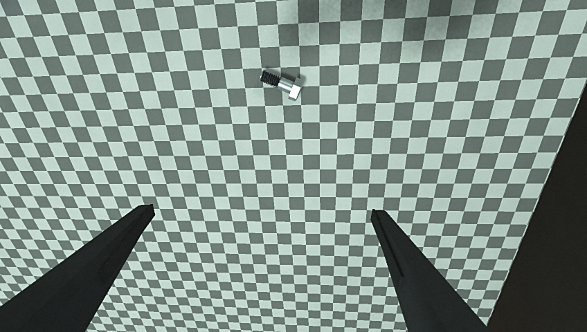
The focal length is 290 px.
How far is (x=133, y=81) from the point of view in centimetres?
28.7

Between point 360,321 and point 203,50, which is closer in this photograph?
point 203,50

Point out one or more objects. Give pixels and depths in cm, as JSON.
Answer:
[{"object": "bolt", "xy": [283, 84], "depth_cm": 26.2}]

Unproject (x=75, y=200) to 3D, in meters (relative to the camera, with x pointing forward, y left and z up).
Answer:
(0.363, 0.277, -0.043)

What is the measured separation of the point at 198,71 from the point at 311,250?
0.251 meters

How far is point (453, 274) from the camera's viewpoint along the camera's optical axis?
372mm

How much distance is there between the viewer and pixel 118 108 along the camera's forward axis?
0.302m

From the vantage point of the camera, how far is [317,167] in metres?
0.316

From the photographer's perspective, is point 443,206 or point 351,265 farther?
point 351,265

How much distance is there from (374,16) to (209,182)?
0.788 feet

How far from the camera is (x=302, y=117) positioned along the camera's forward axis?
291mm

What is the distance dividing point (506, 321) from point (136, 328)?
856 millimetres

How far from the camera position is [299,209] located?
1.128ft

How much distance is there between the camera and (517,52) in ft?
0.819

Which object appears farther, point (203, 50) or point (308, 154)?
point (308, 154)

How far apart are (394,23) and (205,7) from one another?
0.165m

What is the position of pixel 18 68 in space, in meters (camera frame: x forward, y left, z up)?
(0.290, 0.278, 0.099)

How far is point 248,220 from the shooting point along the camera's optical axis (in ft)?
1.172
